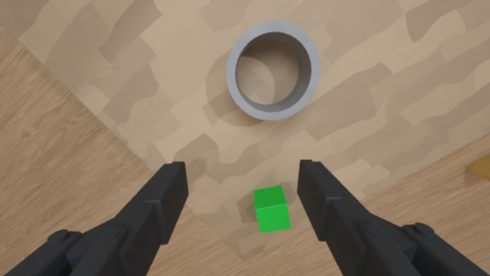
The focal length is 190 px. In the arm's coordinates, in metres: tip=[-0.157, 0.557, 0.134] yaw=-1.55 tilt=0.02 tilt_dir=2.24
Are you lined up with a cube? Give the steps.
Cube: pixel (271, 209)
Going straight down, the gripper lands at: (243, 115)
Offset right in the picture ≈ 0.036 m
Offset up in the picture ≈ -0.118 m
Picture right, in the arm's axes = (cos(yaw), sin(yaw)) = (cos(-1.55), sin(-1.55)) = (0.021, -1.000)
Picture up, in the arm's axes = (-sin(yaw), cos(yaw)) = (1.000, 0.021)
Move = offset right × picture right + offset up × picture up = 0.036 × (0.021, -1.000) + (-0.118) × (1.000, 0.021) = (-0.117, -0.038) m
Goal = tip + move = (-0.157, 0.557) + (-0.117, -0.038) = (-0.274, 0.519) m
Distance to move = √((-0.117)² + (-0.038)²) = 0.123 m
Lined up (within 0.02 m)? 0.123 ≥ 0.02, so no
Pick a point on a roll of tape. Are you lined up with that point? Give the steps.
Roll of tape: pixel (305, 65)
Going straight down, the gripper lands at: (243, 115)
Offset right in the picture ≈ 0.066 m
Offset up in the picture ≈ 0.061 m
Picture right, in the arm's axes = (cos(yaw), sin(yaw)) = (cos(-1.55), sin(-1.55)) = (0.021, -1.000)
Picture up, in the arm's axes = (-sin(yaw), cos(yaw)) = (1.000, 0.021)
Move = offset right × picture right + offset up × picture up = 0.066 × (0.021, -1.000) + 0.061 × (1.000, 0.021) = (0.062, -0.065) m
Goal = tip + move = (-0.157, 0.557) + (0.062, -0.065) = (-0.095, 0.492) m
Distance to move = √(0.062² + (-0.065)²) = 0.090 m
Lined up (within 0.02 m)? 0.090 ≥ 0.02, so no
